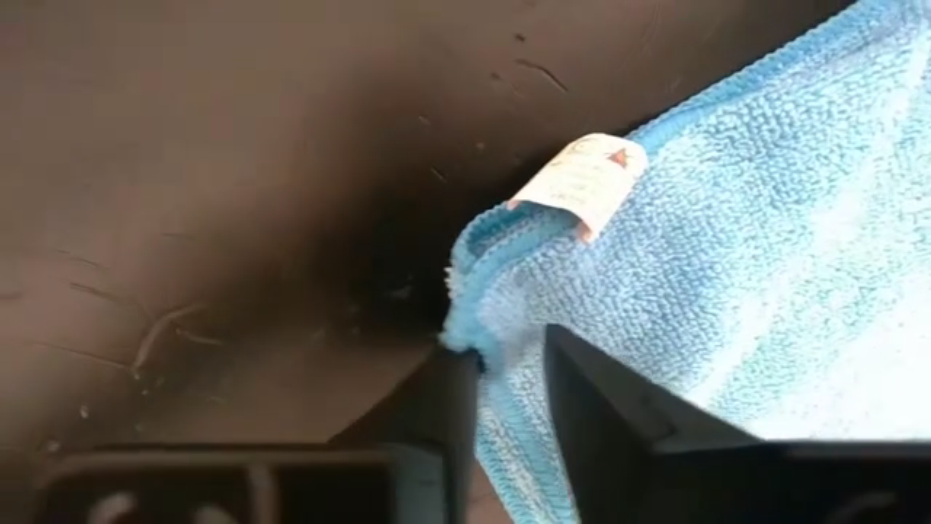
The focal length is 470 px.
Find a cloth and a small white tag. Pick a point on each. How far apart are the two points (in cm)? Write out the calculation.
Cloth: at (748, 284), depth ~ 11.0 cm
Small white tag: at (584, 184), depth ~ 9.1 cm
Gap across the image ~ 4.8 cm
Depth gap = 11.0 - 9.1 = 1.9 cm
Total distance = sqrt(gap across the image**2 + depth gap**2) = sqrt(4.8**2 + 1.9**2) = 5.2 cm
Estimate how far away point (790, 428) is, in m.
0.129
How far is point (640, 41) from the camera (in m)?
0.102
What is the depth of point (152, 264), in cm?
9.5
